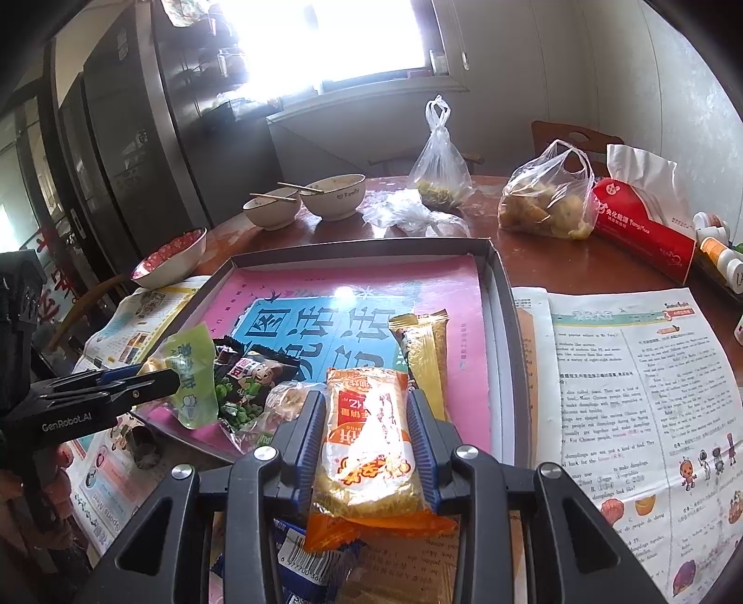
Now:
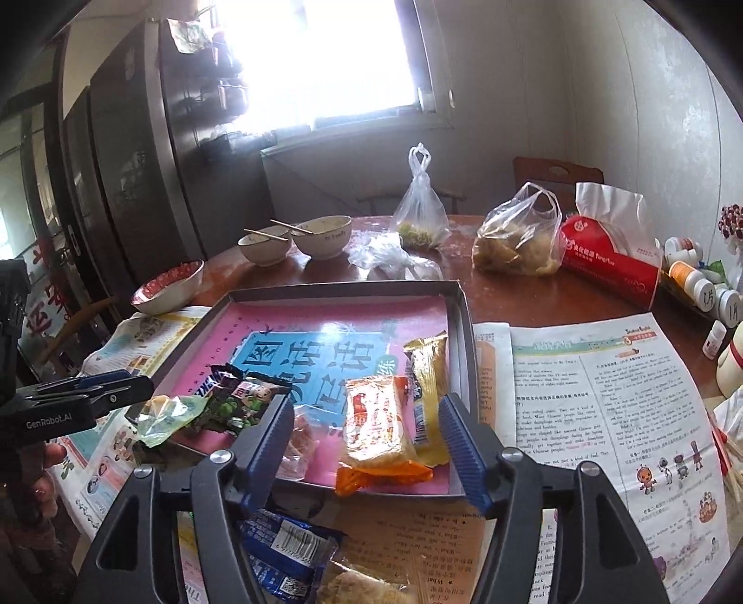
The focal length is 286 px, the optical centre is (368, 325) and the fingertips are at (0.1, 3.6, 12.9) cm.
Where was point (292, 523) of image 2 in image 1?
[299, 532]
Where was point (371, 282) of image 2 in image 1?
[390, 239]
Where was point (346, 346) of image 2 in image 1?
[363, 312]
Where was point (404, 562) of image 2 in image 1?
[433, 575]
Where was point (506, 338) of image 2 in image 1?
[544, 305]
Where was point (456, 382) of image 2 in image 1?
[492, 355]
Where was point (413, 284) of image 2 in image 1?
[439, 241]
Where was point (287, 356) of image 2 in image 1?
[295, 325]
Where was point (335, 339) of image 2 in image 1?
[350, 305]
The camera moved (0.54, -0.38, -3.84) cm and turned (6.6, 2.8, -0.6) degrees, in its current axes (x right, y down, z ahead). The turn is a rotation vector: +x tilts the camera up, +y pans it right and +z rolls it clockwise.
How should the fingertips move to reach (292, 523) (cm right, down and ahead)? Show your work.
Same point in image 1: (299, 532)
Lens distortion: large, but it has little effect on this depth
Corrected for the turn = (299, 532) rotated by (-6.6, -2.8, 0.6) degrees = (274, 590)
Shift in y = 590 − 523 = 67 px
Pixels from centre = 590 − 325 = 265 px
Depth = (focal length × move down − pixels from centre × move ahead) ÷ shift = (286 × (-0.38) − 265 × (-3.84)) ÷ 67 = (-108.68 − (-1017.6)) ÷ 67 = 908.92 ÷ 67 = 13.6 cm
Right of the camera ≈ -4.5 cm
Down from the camera ≈ 11.8 cm
Offset = (right, down, depth) − fingertips = (-4.5, 11.8, 13.6) − (0.1, 3.6, 12.9) = (-4.6, 8.2, 0.7) cm
Between the fingers? no
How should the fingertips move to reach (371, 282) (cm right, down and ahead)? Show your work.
Same point in image 1: (390, 239)
Lens distortion: small
Corrected for the turn = (390, 239) rotated by (-6.6, -2.8, 0.6) degrees = (376, 274)
Shift in y = 274 − 282 = -8 px, too small to triangulate
Depth by eye ≈ 31.8 cm
Right of the camera = (x − centre x) × depth ÷ focal length = (371 − 368) × 31.8 ÷ 286 = 0.3 cm
Down from the camera = (y − centre y) × depth ÷ focal length = (282 − 325) × 31.8 ÷ 286 = -4.8 cm
Offset = (right, down, depth) − fingertips = (0.3, -4.8, 31.8) − (0.1, 3.6, 12.9) = (0.2, -8.4, 18.9) cm
Between the fingers? no
